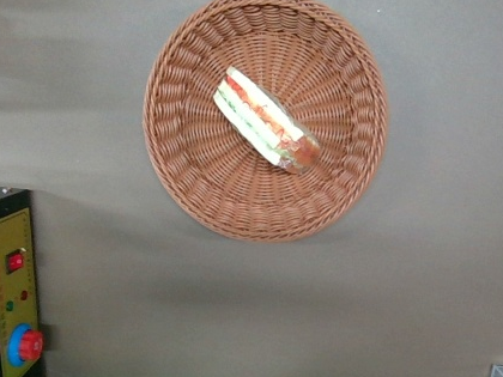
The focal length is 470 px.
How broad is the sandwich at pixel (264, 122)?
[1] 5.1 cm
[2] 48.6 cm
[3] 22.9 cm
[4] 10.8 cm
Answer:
[1] 5.1 cm
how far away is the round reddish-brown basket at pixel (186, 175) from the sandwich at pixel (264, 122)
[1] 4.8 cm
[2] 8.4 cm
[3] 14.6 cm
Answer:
[3] 14.6 cm
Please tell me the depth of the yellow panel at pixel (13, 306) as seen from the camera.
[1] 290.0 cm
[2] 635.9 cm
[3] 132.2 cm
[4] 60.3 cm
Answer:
[4] 60.3 cm
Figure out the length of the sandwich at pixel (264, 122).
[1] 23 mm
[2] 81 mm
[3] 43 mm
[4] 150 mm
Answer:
[4] 150 mm
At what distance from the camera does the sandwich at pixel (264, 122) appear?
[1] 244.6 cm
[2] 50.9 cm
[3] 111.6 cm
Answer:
[2] 50.9 cm
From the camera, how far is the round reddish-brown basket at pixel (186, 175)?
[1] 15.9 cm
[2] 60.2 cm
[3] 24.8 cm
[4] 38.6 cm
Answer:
[2] 60.2 cm
